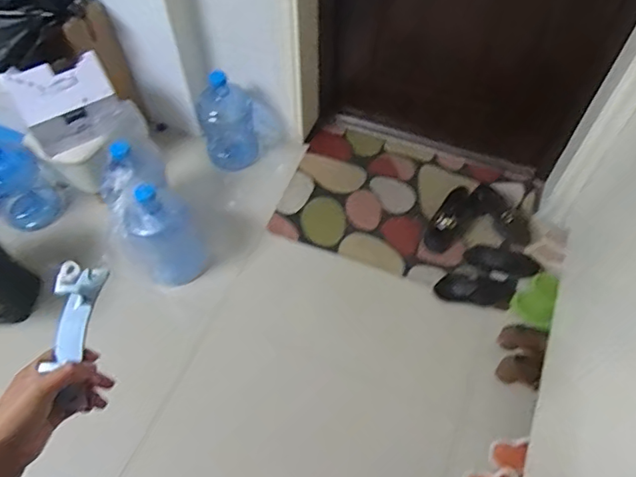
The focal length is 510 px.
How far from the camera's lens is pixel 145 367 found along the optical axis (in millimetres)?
1564

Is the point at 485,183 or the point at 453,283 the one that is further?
the point at 485,183

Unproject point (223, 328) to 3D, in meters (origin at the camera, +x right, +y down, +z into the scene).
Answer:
(-0.304, 0.286, 1.638)

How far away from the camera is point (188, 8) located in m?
1.643

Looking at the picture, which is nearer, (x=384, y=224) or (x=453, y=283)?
(x=453, y=283)

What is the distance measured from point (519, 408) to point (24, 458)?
1.219m

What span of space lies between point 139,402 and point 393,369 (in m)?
0.794

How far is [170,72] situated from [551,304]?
1467mm

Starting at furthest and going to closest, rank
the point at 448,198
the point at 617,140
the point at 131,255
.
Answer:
the point at 448,198, the point at 131,255, the point at 617,140

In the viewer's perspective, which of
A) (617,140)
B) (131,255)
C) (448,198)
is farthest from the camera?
(448,198)

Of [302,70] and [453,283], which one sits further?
[302,70]

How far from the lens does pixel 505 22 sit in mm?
1641

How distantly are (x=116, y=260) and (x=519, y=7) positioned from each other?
57.41 inches

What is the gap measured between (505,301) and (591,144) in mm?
513

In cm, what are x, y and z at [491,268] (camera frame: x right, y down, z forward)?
(54.1, 9.3, 161.4)

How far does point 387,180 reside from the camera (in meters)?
1.805

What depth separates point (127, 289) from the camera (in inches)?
61.26

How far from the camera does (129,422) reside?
1517mm

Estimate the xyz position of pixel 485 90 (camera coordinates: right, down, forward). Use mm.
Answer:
(582, -513, 1788)

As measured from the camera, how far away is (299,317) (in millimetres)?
1749

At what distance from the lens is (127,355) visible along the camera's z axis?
155.7 cm

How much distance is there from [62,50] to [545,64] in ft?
4.868

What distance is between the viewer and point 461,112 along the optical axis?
185.6 cm
